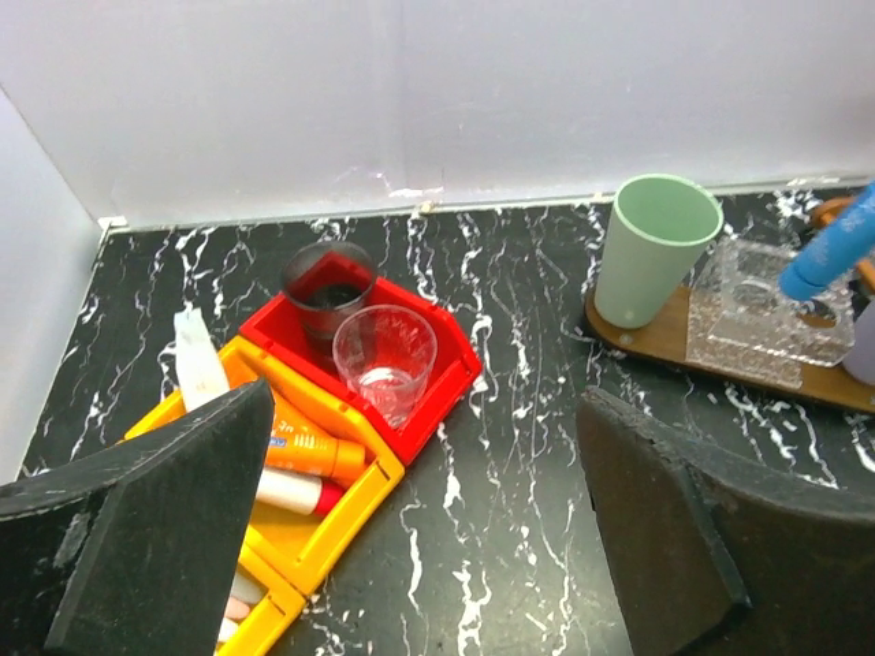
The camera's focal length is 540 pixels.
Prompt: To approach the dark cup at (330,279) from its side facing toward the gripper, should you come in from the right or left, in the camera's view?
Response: right

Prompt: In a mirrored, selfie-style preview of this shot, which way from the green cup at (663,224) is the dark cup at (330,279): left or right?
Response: right

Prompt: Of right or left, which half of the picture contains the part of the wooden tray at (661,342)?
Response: right

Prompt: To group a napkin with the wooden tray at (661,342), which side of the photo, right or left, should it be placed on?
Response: right

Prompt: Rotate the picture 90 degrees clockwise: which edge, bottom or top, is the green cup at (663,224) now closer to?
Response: bottom

